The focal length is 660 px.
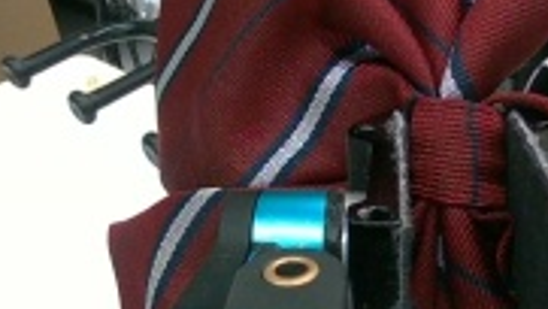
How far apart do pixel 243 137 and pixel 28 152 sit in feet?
1.645

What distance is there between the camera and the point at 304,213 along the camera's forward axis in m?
0.085

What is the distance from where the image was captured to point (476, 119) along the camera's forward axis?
9.6 centimetres

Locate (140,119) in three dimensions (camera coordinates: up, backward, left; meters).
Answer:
(0.031, -0.607, 0.114)

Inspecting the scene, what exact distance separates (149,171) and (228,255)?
462 millimetres

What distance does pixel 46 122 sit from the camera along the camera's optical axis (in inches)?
24.54

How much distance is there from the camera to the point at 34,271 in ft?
1.507

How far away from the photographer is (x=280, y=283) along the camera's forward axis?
0.068 m

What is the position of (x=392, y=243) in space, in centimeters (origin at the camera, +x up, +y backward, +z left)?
(-1.1, -7.8, -1.4)

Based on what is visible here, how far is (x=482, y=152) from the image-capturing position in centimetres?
9.5

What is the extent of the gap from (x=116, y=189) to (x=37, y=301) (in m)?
0.112

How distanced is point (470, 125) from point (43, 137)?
1.819 feet

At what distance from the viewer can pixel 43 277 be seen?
0.452 meters

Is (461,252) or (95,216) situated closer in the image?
(461,252)

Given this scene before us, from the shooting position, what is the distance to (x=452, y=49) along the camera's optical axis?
10.2 cm

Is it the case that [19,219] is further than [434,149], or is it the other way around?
[19,219]
